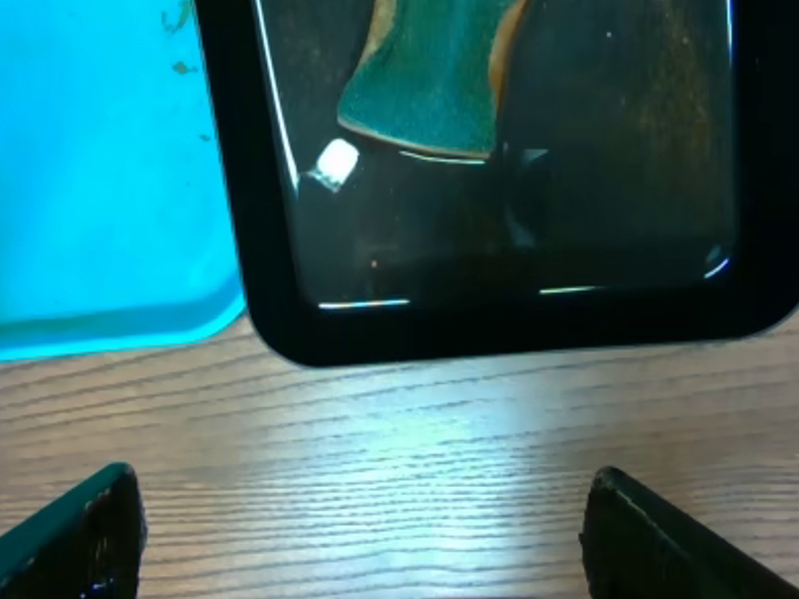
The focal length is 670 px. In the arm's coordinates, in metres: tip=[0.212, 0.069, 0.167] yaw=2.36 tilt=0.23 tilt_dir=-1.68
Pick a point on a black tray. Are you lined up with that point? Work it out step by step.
Black tray: at (532, 321)
Going straight down, the gripper lands at: (426, 240)
Offset right in the image ≈ 0.042 m
Offset up in the image ≈ -0.028 m
Image right, in the arm's axes = (cos(yaw), sin(yaw)) = (cos(2.36), sin(2.36)) = (-0.710, 0.704)
Image up, in the arm's axes = (-sin(yaw), cos(yaw)) = (-0.704, -0.710)
Move = offset right × image right + offset up × image up = 0.042 × (-0.710, 0.704) + (-0.028) × (-0.704, -0.710) = (-0.010, 0.049) m
New position = tip + move = (0.212, 0.069) + (-0.010, 0.049) = (0.202, 0.118) m
Distance to move = √((-0.010)² + 0.049²) = 0.050 m
Lined up (within 0.02 m)? 0.050 ≥ 0.02, so no
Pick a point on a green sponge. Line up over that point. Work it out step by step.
Green sponge: at (450, 17)
Going straight down, the gripper lands at: (426, 240)
Offset right in the image ≈ 0.007 m
Offset up in the image ≈ 0.081 m
Image right, in the arm's axes = (cos(yaw), sin(yaw)) = (cos(2.36), sin(2.36)) = (-0.710, 0.704)
Image up, in the arm's axes = (-sin(yaw), cos(yaw)) = (-0.704, -0.710)
Move = offset right × image right + offset up × image up = 0.007 × (-0.710, 0.704) + 0.081 × (-0.704, -0.710) = (-0.062, -0.053) m
New position = tip + move = (0.212, 0.069) + (-0.062, -0.053) = (0.150, 0.016) m
Distance to move = √((-0.062)² + (-0.053)²) = 0.082 m
Lined up already (within 0.02 m)? 0.082 ≥ 0.02, so no
